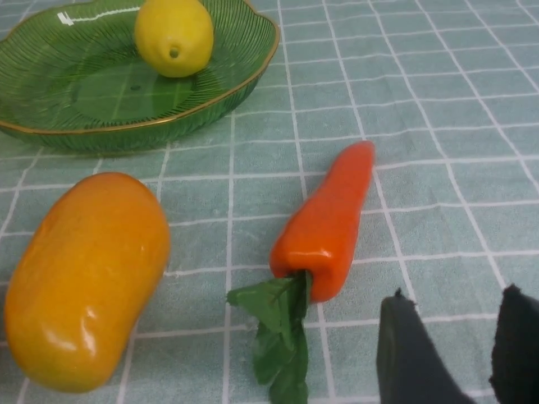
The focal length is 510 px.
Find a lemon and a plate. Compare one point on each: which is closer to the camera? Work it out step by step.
Lemon: at (174, 23), depth ≈ 40.0 cm
Plate: at (64, 87), depth ≈ 44.9 cm
Comparison: 40.0 < 44.9
Answer: lemon
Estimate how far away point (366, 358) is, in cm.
24.5
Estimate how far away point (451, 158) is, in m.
0.348
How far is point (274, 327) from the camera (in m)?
0.216
